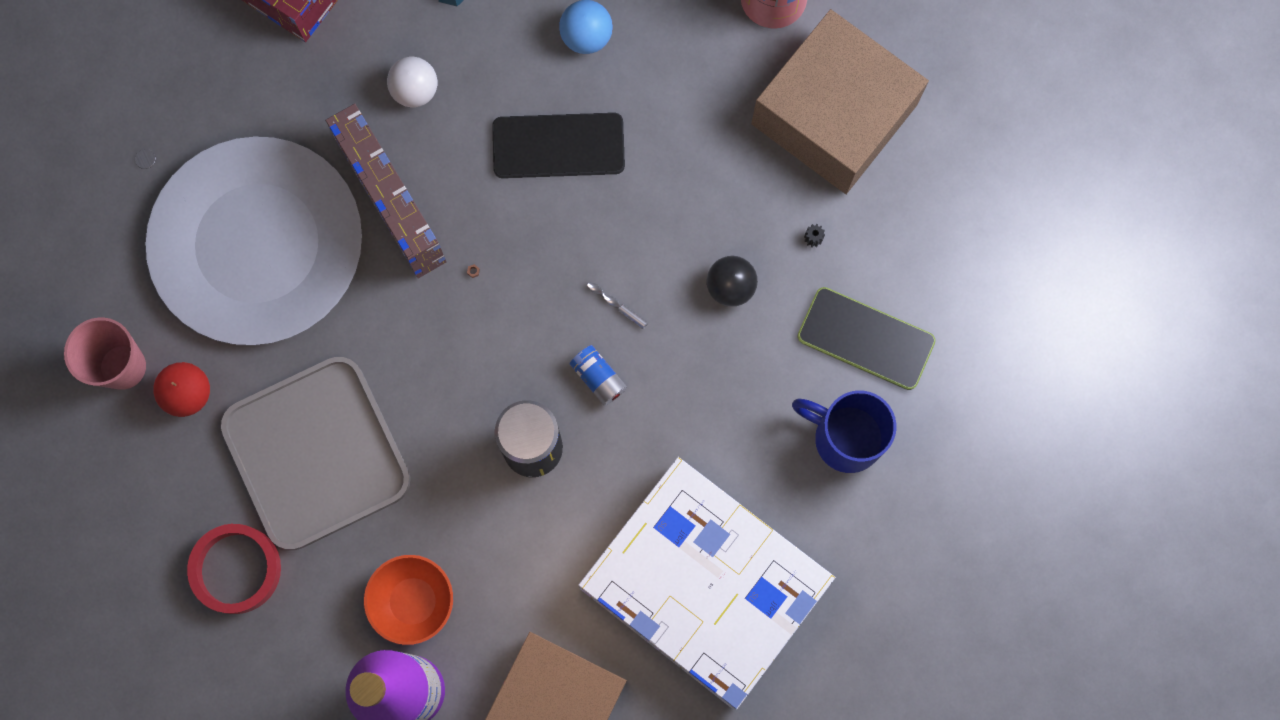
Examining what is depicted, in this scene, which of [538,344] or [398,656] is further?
[538,344]

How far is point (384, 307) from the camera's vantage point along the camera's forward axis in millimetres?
1897

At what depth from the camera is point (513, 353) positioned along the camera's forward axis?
6.192ft

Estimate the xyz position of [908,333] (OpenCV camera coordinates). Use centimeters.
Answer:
(29.9, -3.0, 188.5)

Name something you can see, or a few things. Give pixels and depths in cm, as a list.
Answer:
- box [706, 583]: 177.4 cm
- can [529, 438]: 174.5 cm

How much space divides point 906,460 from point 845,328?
0.528ft

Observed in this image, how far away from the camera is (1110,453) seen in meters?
1.868

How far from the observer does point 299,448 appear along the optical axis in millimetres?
1862

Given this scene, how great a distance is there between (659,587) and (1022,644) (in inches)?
15.83

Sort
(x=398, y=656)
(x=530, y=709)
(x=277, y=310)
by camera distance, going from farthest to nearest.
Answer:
(x=277, y=310) → (x=530, y=709) → (x=398, y=656)

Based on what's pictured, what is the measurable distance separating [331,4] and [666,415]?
61.6 centimetres

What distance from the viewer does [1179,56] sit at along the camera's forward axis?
6.430ft

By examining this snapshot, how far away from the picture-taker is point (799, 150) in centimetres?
190.5

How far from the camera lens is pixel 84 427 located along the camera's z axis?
1.869 m

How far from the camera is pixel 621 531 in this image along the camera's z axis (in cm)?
178.5

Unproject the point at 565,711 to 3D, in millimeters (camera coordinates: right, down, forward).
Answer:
(-78, 366, 1761)

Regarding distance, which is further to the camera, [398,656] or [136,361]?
[136,361]

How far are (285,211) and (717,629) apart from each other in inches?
26.59
